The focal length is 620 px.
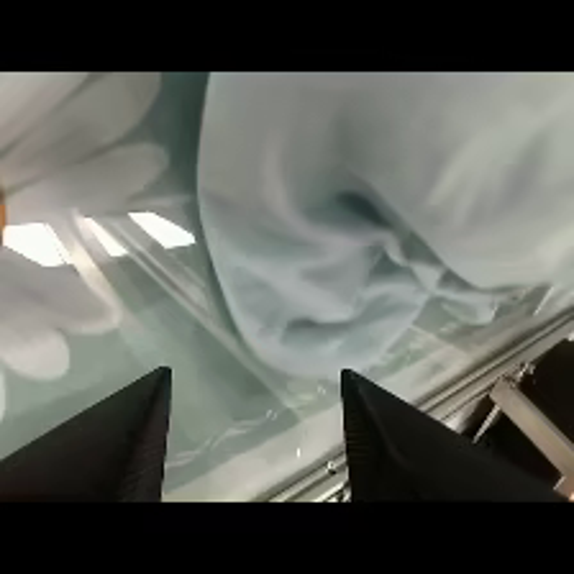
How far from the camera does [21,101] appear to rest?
4.95 inches

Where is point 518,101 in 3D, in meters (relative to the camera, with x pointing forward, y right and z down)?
(0.285, 0.117, -0.091)

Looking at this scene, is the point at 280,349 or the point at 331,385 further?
the point at 331,385

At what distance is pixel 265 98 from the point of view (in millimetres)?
173

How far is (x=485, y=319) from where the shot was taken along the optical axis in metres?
0.438

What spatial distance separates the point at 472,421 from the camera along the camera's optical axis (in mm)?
597

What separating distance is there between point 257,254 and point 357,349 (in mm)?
122

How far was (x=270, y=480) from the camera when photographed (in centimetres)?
33.3

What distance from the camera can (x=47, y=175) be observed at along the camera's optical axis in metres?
0.138

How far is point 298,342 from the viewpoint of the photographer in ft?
0.869

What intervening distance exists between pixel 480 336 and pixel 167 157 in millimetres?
353

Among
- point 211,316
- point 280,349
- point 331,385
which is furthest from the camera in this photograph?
point 331,385

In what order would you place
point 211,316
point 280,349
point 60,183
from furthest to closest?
point 280,349 → point 211,316 → point 60,183

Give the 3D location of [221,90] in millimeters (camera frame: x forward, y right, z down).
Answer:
(159, -12, -53)

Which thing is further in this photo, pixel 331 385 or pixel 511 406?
pixel 511 406

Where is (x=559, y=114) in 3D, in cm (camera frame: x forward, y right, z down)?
(32.9, 15.6, -9.8)

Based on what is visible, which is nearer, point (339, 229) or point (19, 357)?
point (19, 357)

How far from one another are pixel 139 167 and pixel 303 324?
0.400ft

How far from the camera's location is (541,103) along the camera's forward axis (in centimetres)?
30.5

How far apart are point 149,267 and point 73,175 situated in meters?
0.041

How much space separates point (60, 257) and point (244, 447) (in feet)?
0.533

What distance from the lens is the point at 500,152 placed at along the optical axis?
0.302m
